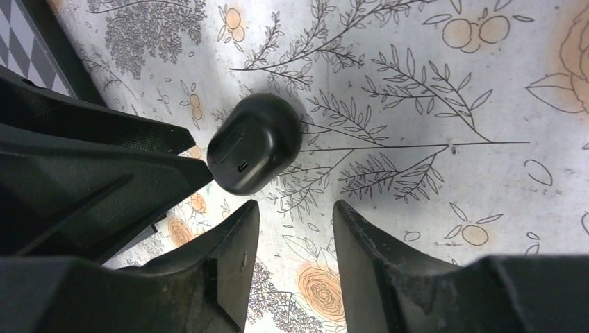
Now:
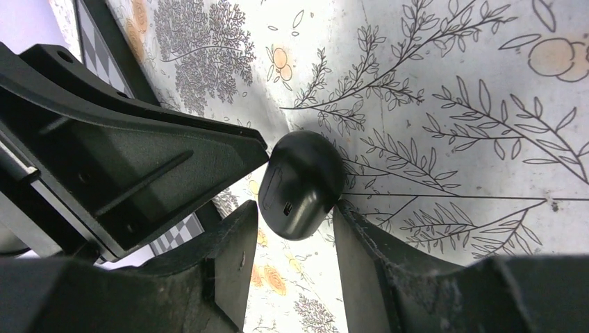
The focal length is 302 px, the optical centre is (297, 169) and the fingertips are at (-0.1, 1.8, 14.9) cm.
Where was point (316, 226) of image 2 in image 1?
[266, 182]
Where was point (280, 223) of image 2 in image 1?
[231, 178]
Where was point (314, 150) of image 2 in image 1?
[274, 113]
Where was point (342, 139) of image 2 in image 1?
[290, 99]
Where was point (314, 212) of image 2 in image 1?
[268, 170]
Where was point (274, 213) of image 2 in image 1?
[225, 168]
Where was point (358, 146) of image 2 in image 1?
[304, 106]
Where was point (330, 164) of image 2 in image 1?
[290, 125]
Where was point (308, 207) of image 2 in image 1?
[264, 165]
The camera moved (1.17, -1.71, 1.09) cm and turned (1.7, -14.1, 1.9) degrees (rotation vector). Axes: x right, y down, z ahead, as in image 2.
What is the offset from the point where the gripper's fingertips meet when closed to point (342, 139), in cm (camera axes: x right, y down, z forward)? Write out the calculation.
Match in image 1: (290, 99)
Lens distortion: small
With the camera's turn undone = (290, 99) rotated by (-1.7, 14.1, -1.9) degrees = (363, 106)
Disparity in y = 106 - 139 = -33 px
Pixels from centre = 106 - 169 = -63 px
Depth = (focal length * move down - pixels from centre * move ahead) / disparity = (302 * (-1.71) - (-63) * 1.09) / (-33) = (-516.42 - (-68.67)) / (-33) = -447.75 / (-33) = 13.6 cm
Right of the camera = (x - centre x) * depth / focal length = (342 - 297) * 13.6 / 302 = 2.0 cm
Down from the camera = (y - centre y) * depth / focal length = (139 - 169) * 13.6 / 302 = -1.4 cm
Offset = (right, down, depth) - fingertips = (2.0, -1.4, 13.6) - (-0.1, 1.8, 14.9) = (2.1, -3.2, -1.3) cm
If I closed now, would that point be between the fingertips? no
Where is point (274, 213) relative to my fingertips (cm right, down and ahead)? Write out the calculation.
Match in image 1: (225, 168)
Lens distortion: small
With the camera's turn undone = (225, 168) rotated by (-1.7, 14.1, -1.9) degrees = (301, 178)
Disparity in y = 178 - 213 = -35 px
Pixels from centre = 178 - 169 = 9 px
Depth = (focal length * move down - pixels from centre * move ahead) / disparity = (302 * (-1.71) - 9 * 1.09) / (-35) = (-516.42 - 9.81) / (-35) = -526.23 / (-35) = 15.0 cm
Right of the camera = (x - centre x) * depth / focal length = (274 - 297) * 15.0 / 302 = -1.1 cm
Down from the camera = (y - centre y) * depth / focal length = (213 - 169) * 15.0 / 302 = 2.2 cm
Offset = (right, down, depth) - fingertips = (-1.1, 2.2, 15.0) - (-0.1, 1.8, 14.9) = (-1.0, 0.4, 0.1) cm
If I closed now, would that point be between the fingertips? yes
